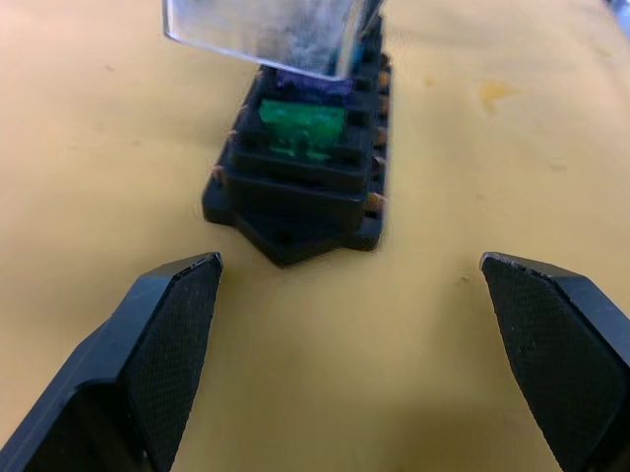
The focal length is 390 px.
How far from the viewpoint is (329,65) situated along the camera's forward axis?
0.279ft

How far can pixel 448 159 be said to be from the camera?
145mm

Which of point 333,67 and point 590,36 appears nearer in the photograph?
point 333,67

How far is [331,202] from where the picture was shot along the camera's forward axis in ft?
0.337

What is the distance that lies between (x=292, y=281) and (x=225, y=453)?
4.6 centimetres

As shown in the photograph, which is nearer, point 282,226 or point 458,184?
point 282,226

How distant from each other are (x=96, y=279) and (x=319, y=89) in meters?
0.082

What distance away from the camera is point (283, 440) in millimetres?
86

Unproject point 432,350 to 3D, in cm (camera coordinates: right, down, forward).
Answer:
(3.2, 3.1, 10.0)

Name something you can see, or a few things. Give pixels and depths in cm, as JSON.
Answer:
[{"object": "green fuse", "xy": [300, 129], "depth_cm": 10.0}, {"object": "fuse box", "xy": [296, 188], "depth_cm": 10.0}]

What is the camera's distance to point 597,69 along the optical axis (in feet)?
0.660

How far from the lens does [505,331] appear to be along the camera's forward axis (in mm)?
89

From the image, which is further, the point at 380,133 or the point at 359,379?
the point at 380,133

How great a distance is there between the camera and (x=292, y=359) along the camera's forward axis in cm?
9.8

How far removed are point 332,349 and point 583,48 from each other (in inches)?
9.02

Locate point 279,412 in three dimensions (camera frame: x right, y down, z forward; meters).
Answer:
(-0.008, 0.042, 0.090)

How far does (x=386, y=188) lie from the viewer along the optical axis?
13.4 cm
